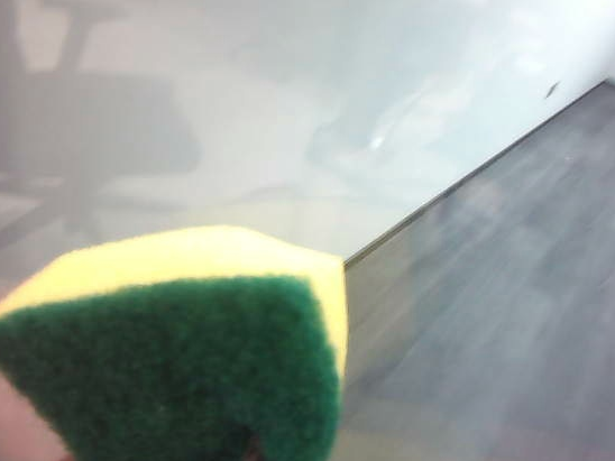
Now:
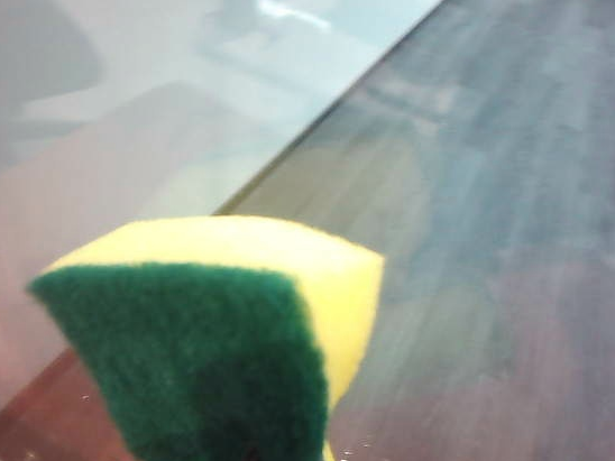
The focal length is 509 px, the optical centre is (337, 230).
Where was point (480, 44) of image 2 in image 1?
[549, 190]
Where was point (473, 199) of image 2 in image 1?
[537, 346]
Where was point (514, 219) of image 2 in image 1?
[581, 377]
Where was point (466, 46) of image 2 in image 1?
[535, 189]
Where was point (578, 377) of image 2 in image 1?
out of view
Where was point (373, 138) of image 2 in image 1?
[436, 264]
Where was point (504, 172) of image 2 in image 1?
[571, 323]
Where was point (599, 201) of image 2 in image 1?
out of view
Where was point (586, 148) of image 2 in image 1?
out of view
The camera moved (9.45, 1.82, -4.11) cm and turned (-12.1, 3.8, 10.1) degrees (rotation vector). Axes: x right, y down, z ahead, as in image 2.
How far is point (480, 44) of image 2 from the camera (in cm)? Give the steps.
Same point in image 1: (549, 190)
Lens distortion: small
With the camera's turn undone = (549, 190) rotated by (12.1, -3.8, -10.1) degrees = (499, 46)
Parallax in x = 499 - 480 = 19 px
Pixels from centre = 499 - 337 = 162 px
Depth = (focal length · move right - pixels from centre · move ahead) / parallax = (509 · 9.45 - 162 · (-4.11)) / 19 = (4810.05 - (-665.82)) / 19 = 5475.87 / 19 = 288.2 cm
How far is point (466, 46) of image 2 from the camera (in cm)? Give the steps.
Same point in image 1: (535, 189)
Lens distortion: small
With the camera's turn undone = (535, 189) rotated by (12.1, -3.8, -10.1) degrees = (485, 47)
Parallax in x = 485 - 466 = 19 px
Pixels from centre = 485 - 337 = 148 px
Depth = (focal length · move right - pixels from centre · move ahead) / parallax = (509 · 9.45 - 148 · (-4.11)) / 19 = (4810.05 - (-608.28)) / 19 = 5418.33 / 19 = 285.2 cm
